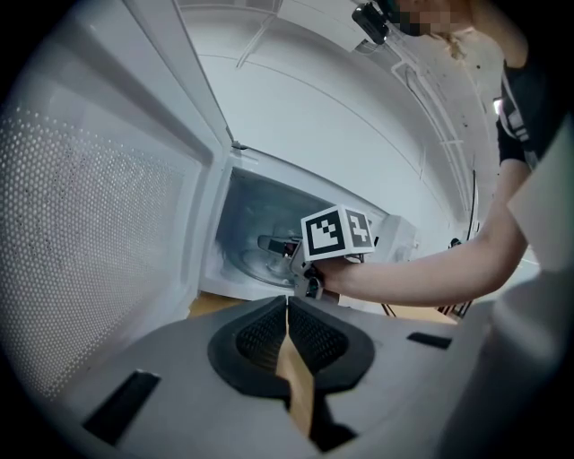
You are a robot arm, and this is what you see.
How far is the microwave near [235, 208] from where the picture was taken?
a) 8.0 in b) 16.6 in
b)
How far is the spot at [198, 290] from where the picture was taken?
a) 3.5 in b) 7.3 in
b)
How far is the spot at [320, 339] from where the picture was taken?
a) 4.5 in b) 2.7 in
b)
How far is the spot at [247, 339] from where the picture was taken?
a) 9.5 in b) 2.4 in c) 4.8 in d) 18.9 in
b)
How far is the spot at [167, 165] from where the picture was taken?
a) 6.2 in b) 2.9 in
b)
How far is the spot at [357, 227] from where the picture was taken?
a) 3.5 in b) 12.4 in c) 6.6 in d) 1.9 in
c)
